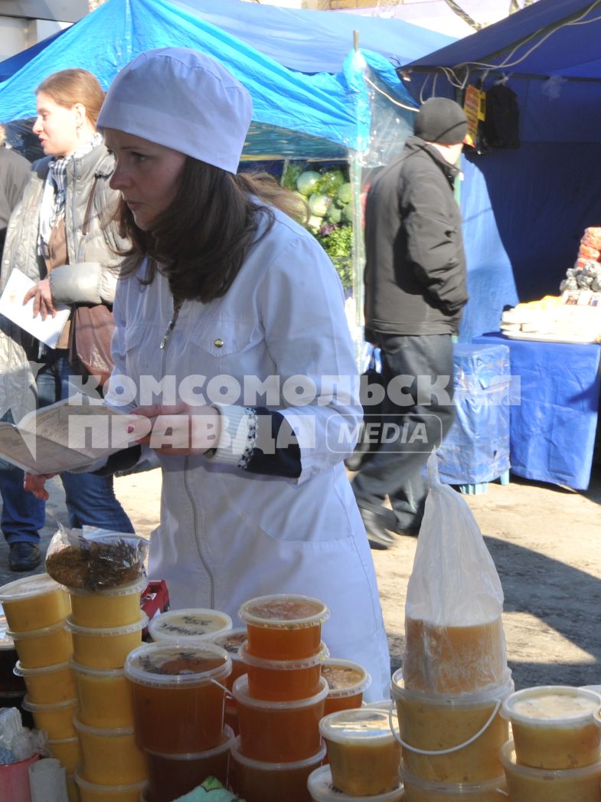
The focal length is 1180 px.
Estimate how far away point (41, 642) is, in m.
1.750
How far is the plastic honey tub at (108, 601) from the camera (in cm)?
165.8
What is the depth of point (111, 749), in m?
1.635
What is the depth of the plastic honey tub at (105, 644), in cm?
164.9
